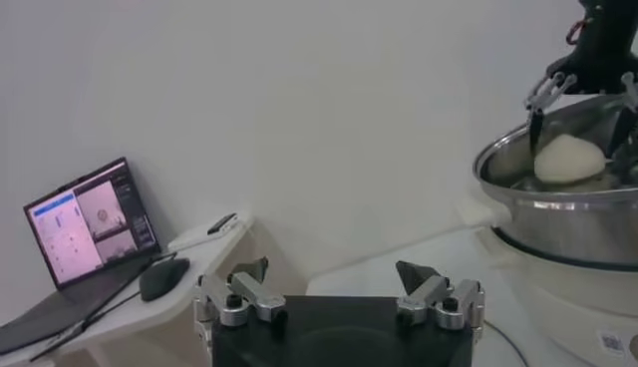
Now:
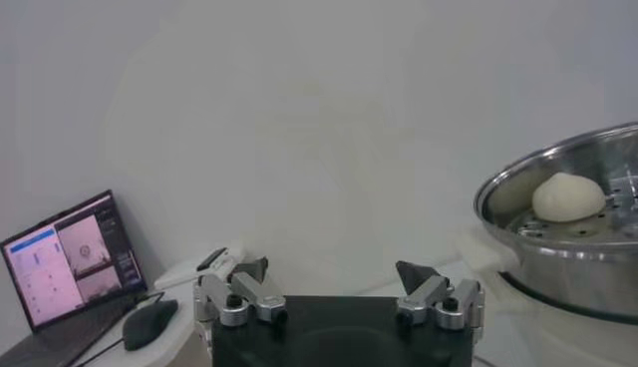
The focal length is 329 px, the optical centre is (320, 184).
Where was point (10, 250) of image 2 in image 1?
[34, 214]
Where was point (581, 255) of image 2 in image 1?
[572, 206]
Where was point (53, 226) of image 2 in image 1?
[72, 191]
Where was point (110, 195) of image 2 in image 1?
[124, 162]
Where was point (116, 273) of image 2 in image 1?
[131, 236]
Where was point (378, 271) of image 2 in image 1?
[382, 239]
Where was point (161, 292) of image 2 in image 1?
[174, 253]
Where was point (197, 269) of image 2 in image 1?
[208, 233]
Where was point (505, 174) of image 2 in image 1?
[507, 139]
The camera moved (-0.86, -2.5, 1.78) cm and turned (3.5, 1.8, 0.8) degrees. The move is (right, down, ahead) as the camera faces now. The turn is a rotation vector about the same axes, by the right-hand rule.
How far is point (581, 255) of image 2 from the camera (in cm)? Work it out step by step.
Match in image 1: (572, 206)
Lens distortion: small
Without the rotation = (572, 206) rotated by (-3.5, -1.8, -0.8) degrees = (558, 222)
Disparity in y = 222 - 255 = -33 px
Pixels from centre = 222 - 184 = 38 px
Depth = (focal length * move down - pixels from centre * move ahead) / disparity = (329 * (-2.5) - 38 * 1.78) / (-33) = (-822.5 - 67.64) / (-33) = -890.14 / (-33) = 27.0 cm
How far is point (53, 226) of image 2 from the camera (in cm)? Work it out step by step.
Match in image 1: (72, 191)
Lens distortion: small
Without the rotation = (72, 191) rotated by (-3.5, -1.8, -0.8) degrees = (55, 215)
Disparity in y = 215 - 226 = -11 px
Pixels from centre = 215 - 184 = 31 px
Depth = (focal length * move down - pixels from centre * move ahead) / disparity = (329 * (-2.5) - 31 * 1.78) / (-11) = (-822.5 - 55.18) / (-11) = -877.68 / (-11) = 79.8 cm
